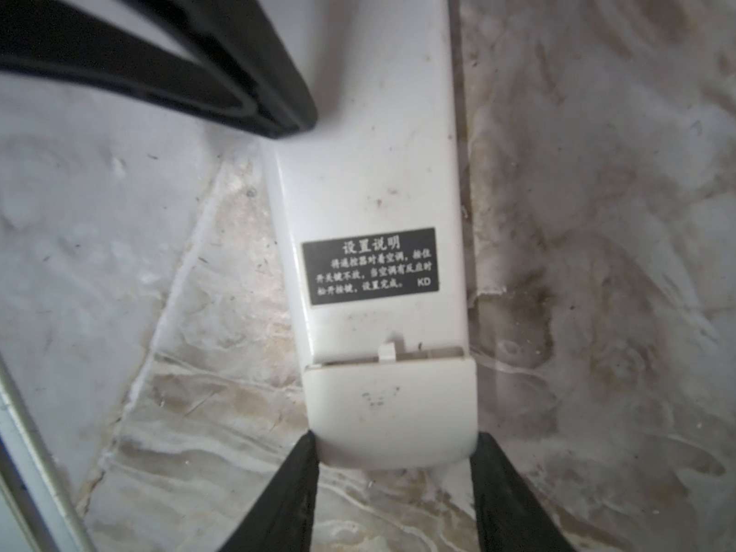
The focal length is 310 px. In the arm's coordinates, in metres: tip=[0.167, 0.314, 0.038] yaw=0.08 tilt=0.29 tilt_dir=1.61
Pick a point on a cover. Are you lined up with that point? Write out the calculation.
Cover: pixel (392, 401)
Where the gripper would land: (392, 451)
Error right in the image ≈ -0.001 m
Error up in the image ≈ 0.017 m
Image right, in the arm's axes = (cos(yaw), sin(yaw)) = (cos(0.08), sin(0.08)) = (0.997, 0.080)
Image up, in the arm's axes = (-sin(yaw), cos(yaw)) = (-0.080, 0.997)
Move = error right × image right + error up × image up = -0.001 × (0.997, 0.080) + 0.017 × (-0.080, 0.997) = (-0.002, 0.017) m
Goal = tip + move = (0.167, 0.314) + (-0.002, 0.017) = (0.165, 0.331) m
Length of the move = √((-0.002)² + 0.017²) = 0.017 m
Lined up (within 0.02 m)? 0.017 < 0.02, so yes
